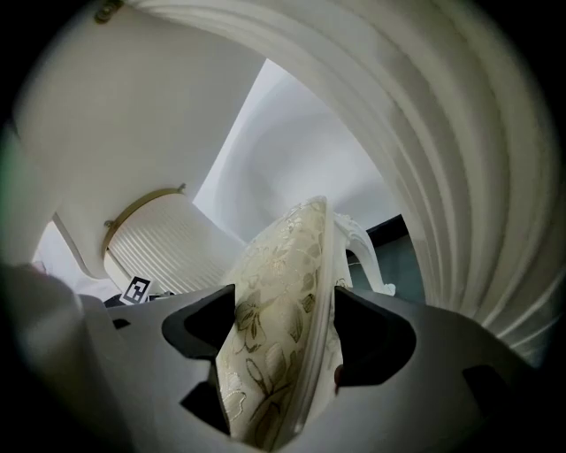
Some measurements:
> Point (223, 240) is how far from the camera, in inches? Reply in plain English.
From the viewpoint of this photo, point (223, 240) is 14.3 in away.
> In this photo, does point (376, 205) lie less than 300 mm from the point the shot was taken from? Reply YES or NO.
NO
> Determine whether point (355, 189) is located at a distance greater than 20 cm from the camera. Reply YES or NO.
YES
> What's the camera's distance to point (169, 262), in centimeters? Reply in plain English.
From the lens, point (169, 262) is about 26.3 cm away.
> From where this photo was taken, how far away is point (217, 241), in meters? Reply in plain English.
The camera sees point (217, 241) at a depth of 0.346 m.
